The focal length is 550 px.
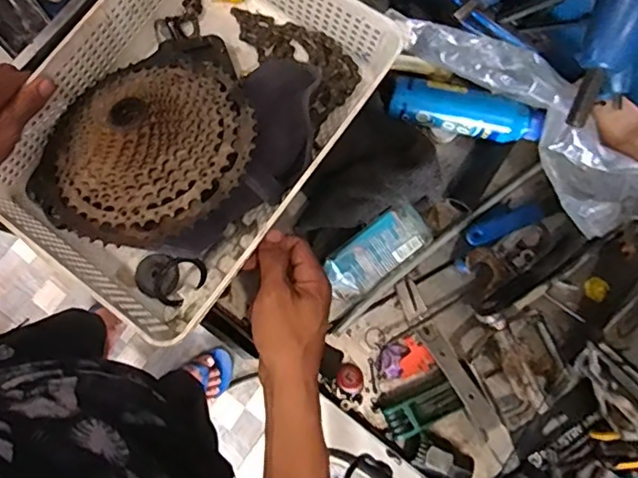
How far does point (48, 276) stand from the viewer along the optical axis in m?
1.33

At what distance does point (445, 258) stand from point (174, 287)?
300mm

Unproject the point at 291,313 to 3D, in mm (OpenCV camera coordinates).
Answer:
(-25, 58, 453)

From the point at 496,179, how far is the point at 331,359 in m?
0.28

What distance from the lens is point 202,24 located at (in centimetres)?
52.1

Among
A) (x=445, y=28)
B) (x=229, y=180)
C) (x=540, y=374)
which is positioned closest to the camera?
(x=229, y=180)

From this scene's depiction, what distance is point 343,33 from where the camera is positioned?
0.50 metres

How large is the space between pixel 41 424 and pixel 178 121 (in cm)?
24.7

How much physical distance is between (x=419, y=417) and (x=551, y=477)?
5.49 inches

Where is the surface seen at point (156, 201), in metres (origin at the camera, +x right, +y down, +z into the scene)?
(-0.132, -0.030, 0.423)

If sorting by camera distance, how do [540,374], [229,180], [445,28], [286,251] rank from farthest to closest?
[540,374], [445,28], [286,251], [229,180]

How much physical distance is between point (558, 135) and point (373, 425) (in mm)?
340

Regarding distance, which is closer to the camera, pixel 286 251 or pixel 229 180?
pixel 229 180

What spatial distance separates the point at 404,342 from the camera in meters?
0.61

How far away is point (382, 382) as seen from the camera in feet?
1.99

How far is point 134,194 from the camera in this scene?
1.386 ft

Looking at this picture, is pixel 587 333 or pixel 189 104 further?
pixel 587 333

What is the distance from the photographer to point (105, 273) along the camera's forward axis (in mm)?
484

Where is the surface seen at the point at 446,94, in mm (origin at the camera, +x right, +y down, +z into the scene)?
(132, -156, 598)

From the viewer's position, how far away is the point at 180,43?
50.5 centimetres

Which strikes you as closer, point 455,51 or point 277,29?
point 277,29

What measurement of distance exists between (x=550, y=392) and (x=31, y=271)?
1192mm

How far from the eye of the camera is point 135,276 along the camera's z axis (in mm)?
482
